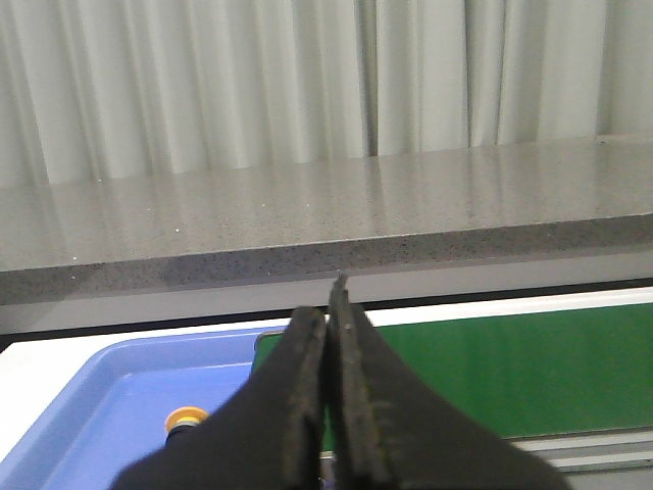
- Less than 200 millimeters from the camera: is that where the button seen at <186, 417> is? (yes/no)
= No
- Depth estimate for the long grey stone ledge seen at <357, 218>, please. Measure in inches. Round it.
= 27
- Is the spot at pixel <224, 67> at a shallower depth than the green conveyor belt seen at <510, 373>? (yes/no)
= No
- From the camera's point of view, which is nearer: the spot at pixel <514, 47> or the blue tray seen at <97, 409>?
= blue tray seen at <97, 409>
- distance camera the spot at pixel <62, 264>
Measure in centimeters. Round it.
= 61
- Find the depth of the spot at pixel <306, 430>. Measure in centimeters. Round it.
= 6
